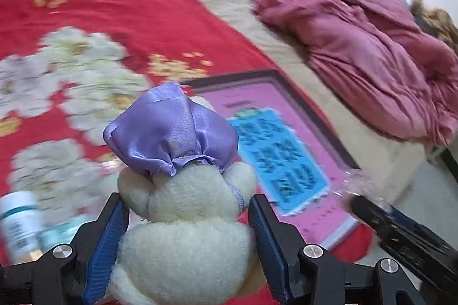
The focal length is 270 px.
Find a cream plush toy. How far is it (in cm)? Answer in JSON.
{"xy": [192, 254], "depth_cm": 8.7}
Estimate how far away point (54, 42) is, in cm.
42.9
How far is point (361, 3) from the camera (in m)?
0.664
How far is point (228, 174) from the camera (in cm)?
11.5
